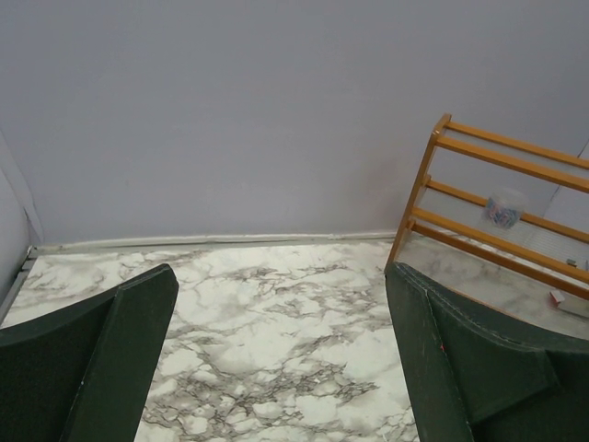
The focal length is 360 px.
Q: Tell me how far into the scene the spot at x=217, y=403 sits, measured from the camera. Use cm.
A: 48.0 cm
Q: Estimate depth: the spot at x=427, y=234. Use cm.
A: 71.0 cm
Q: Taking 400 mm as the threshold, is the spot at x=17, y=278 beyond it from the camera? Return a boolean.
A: true
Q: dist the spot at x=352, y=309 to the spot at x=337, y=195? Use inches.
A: 9.7 in
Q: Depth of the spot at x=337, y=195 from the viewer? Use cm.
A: 76.1 cm
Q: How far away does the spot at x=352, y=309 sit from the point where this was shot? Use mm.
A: 638 mm
